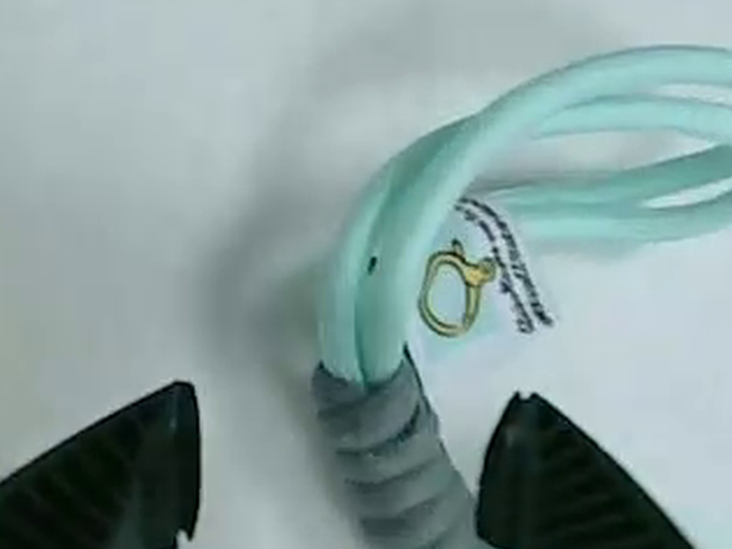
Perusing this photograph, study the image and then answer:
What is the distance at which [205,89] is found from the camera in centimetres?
18.6

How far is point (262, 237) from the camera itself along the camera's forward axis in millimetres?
187

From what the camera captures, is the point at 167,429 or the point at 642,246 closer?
the point at 167,429

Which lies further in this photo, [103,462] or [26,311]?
[26,311]

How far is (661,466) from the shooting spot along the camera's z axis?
0.209m

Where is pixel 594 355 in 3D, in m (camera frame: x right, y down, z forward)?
(0.042, 0.015, 0.207)

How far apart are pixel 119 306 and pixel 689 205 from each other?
4.41 inches

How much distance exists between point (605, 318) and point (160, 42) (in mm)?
98

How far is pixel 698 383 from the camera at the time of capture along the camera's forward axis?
0.214 metres

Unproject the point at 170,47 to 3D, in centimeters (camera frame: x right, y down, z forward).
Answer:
(-3.5, -4.1, 18.5)

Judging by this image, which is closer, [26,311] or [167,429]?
[167,429]

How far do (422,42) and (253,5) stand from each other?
0.109ft

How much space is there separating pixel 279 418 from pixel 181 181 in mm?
45

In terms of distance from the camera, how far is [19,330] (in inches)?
6.69

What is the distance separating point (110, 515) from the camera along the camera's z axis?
0.108 meters

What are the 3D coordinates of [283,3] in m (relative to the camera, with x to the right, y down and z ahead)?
(-0.015, -0.050, 0.193)

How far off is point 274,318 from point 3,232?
4.9 centimetres

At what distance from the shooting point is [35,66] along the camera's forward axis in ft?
0.578

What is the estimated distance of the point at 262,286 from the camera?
0.610 ft

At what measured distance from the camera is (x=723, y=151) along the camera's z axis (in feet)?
0.695

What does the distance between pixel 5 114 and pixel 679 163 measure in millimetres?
127
